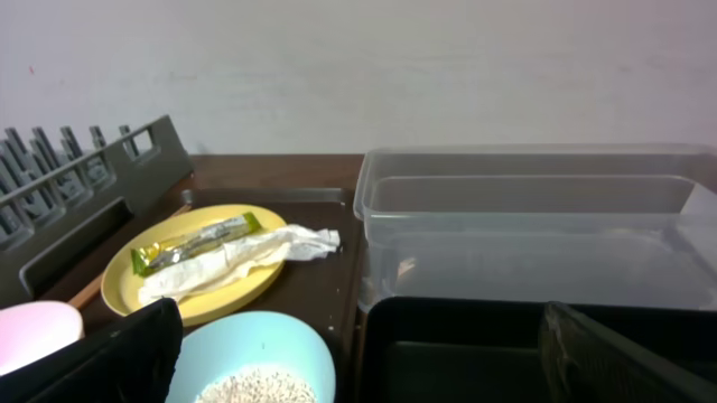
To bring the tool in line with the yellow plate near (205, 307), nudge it left.
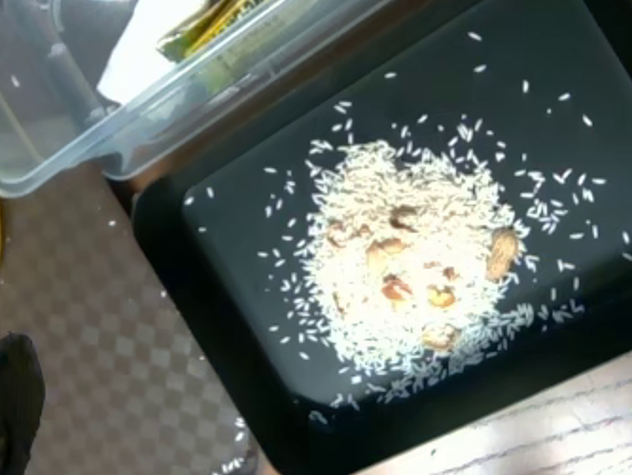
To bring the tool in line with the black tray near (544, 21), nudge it right.
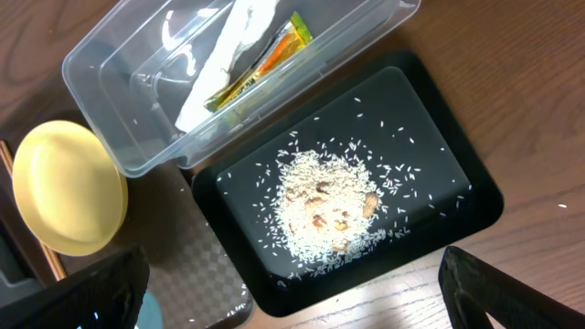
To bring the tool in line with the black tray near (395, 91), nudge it right.
